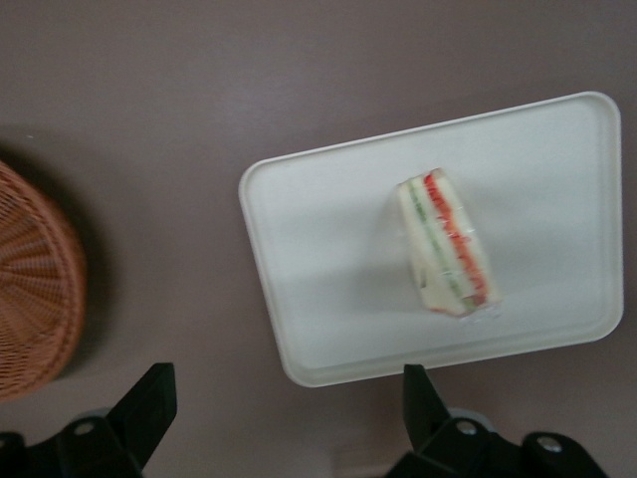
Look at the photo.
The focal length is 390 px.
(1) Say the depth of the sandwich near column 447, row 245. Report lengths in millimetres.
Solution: 347 mm
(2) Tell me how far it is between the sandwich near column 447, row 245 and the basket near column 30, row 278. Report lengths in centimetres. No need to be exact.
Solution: 44 cm
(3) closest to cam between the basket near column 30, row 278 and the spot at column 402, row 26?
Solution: The spot at column 402, row 26
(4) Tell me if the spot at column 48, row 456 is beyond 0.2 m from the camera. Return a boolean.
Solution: False
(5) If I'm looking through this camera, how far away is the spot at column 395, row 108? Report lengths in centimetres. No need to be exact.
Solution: 38 cm
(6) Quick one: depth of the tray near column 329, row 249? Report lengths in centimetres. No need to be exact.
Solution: 42 cm
